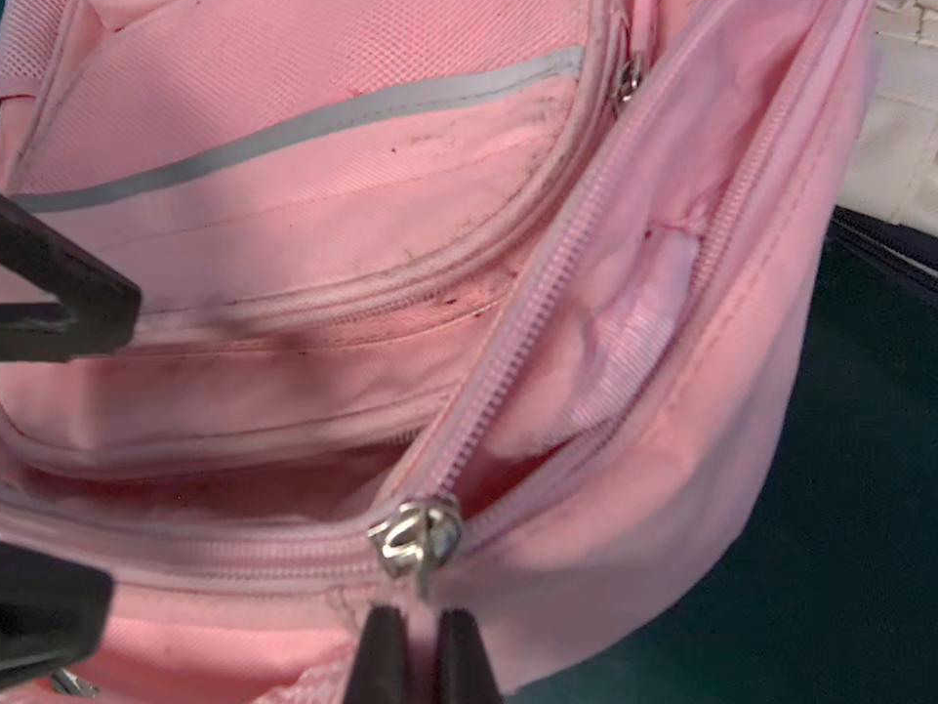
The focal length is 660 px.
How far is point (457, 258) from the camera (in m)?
0.133
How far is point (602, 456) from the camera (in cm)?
11.9
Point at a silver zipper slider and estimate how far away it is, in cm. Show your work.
Position in the image: (421, 535)
Endpoints: (385, 519), (450, 555)
Apparent size = sqrt((450 - 385)**2 + (555 - 519)**2) = 74 px
Actual size ~ 1.1 cm
Depth = focal length * actual size / apparent size = 660 * 1.1 / 74 = 9.8 cm
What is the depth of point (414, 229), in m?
0.140
